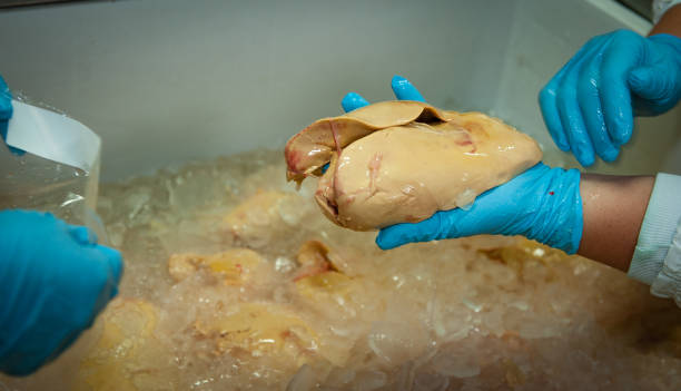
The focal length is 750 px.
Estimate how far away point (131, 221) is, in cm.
71.6
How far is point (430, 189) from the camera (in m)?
0.511
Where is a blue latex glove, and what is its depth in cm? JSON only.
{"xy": [499, 205], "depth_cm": 53.1}
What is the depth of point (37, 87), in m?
0.652
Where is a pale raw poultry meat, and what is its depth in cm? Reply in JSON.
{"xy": [405, 162], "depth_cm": 50.9}
